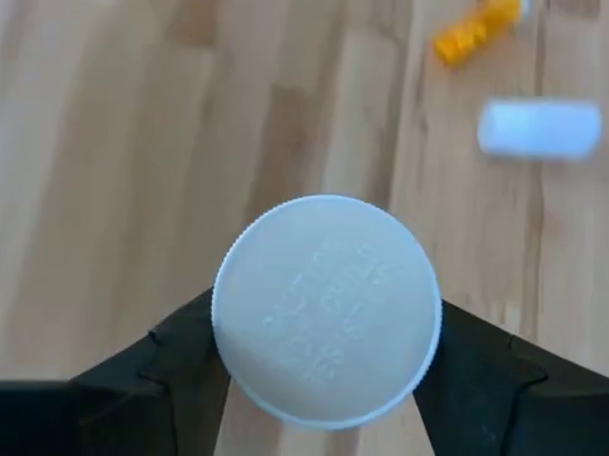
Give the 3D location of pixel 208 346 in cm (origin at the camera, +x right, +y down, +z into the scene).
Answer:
(-1.8, 2.2, 7.5)

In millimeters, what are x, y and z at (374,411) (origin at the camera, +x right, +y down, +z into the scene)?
(13, 33, 75)

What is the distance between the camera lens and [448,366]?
0.258 ft

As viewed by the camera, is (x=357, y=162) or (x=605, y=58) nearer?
(x=357, y=162)

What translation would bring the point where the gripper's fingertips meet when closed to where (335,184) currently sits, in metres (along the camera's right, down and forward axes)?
(0.015, -0.048, 0.155)

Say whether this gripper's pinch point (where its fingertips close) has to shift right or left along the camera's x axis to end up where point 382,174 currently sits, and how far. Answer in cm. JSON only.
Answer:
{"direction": "right", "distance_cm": 4.5}

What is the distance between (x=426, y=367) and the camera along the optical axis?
7.7 centimetres

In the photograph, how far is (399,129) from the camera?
0.28 meters

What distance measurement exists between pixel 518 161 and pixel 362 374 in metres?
0.25

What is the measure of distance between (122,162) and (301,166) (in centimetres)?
11.6

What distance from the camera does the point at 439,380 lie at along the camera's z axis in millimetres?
82

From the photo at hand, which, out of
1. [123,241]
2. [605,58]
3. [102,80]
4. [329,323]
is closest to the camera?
[329,323]

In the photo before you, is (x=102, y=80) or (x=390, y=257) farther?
(x=102, y=80)

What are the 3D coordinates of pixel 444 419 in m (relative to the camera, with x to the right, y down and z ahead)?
(0.027, 0.037, 0.081)

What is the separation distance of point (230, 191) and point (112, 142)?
3.37 inches

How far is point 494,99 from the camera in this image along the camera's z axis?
0.28 metres

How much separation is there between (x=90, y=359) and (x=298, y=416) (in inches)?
8.16

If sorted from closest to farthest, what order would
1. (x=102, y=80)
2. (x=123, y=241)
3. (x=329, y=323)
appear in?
1. (x=329, y=323)
2. (x=123, y=241)
3. (x=102, y=80)

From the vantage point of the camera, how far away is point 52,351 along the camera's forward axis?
0.769ft

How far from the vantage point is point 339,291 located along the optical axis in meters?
0.08

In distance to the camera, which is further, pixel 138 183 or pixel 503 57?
pixel 503 57

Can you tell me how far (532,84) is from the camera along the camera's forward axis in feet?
0.94

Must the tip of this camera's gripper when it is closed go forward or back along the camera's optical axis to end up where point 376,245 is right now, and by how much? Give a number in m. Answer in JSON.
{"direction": "back", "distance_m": 0.029}

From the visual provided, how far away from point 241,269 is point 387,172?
0.666ft

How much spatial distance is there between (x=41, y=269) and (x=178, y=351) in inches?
8.93

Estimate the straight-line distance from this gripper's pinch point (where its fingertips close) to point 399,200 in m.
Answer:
0.17

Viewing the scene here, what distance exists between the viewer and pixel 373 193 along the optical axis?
0.870ft
